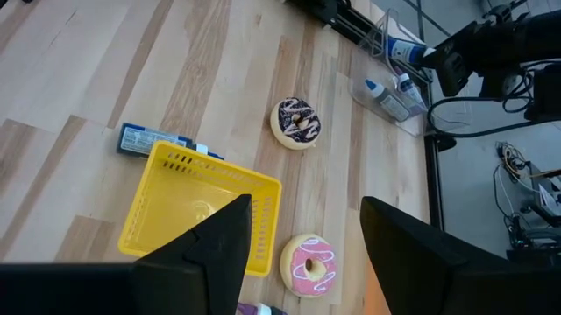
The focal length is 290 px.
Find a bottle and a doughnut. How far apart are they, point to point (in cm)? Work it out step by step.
Bottle: at (392, 105), depth ~ 58.6 cm
Doughnut: at (308, 267), depth ~ 38.6 cm
Difference in the image plane ~ 32.2 cm
Depth difference = 58.6 - 38.6 = 20.0 cm
Straight-line distance = sqrt(difference in the image plane**2 + depth difference**2) = sqrt(32.2**2 + 20.0**2) = 37.9 cm
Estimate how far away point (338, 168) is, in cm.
49.4
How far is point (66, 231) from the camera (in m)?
0.277
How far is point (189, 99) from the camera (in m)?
0.389
